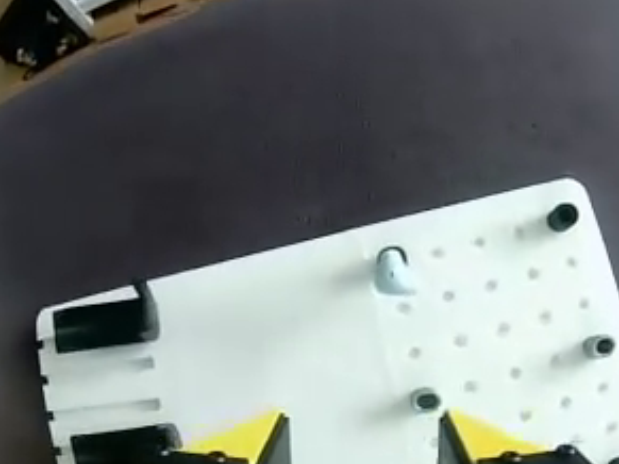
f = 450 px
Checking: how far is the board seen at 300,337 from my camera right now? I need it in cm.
About 19.2 cm.
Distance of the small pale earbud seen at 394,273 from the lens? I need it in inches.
About 6.2 in.
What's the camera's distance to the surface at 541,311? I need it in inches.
About 6.9 in.
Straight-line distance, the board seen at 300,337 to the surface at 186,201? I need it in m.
About 0.095 m.
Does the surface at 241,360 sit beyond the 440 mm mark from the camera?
No.
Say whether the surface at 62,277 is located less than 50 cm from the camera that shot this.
Yes.
